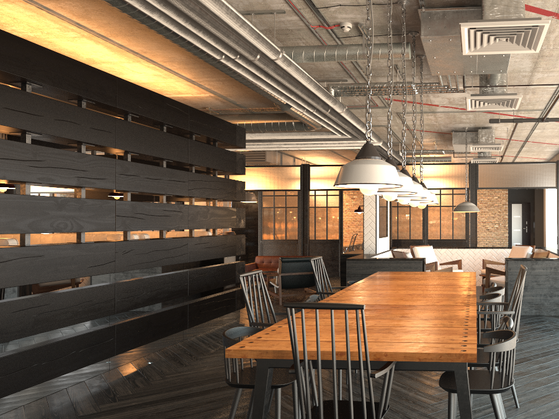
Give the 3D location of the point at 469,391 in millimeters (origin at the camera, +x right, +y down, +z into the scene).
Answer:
(891, 882, 2337)

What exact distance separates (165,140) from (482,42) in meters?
3.72

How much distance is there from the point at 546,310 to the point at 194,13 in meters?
5.92

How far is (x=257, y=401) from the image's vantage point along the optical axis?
8.94 ft

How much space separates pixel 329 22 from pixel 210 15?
4.05 feet

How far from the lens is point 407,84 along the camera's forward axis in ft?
18.4

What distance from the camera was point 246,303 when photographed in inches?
142

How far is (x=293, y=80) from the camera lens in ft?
17.1

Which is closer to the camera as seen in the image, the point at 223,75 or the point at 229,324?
the point at 223,75

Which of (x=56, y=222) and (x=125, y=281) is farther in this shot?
(x=125, y=281)

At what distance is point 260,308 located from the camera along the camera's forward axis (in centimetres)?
385

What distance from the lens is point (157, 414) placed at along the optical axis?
4.08 metres

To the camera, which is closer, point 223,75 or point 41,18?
point 41,18

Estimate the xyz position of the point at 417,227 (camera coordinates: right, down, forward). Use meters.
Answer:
(3.36, 0.45, 12.52)

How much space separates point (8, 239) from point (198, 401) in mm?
1983

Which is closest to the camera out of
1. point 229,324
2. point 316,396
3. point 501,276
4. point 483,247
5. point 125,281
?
point 316,396

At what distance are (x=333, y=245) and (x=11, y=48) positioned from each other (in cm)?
962

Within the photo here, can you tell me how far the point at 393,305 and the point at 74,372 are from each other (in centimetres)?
295

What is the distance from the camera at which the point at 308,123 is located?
24.3 feet

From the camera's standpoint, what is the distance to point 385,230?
9678 millimetres

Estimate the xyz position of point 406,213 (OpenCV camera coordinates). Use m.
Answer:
(3.10, 0.10, 12.62)

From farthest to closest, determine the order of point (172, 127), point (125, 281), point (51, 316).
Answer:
point (172, 127) → point (125, 281) → point (51, 316)

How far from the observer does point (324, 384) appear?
441 centimetres
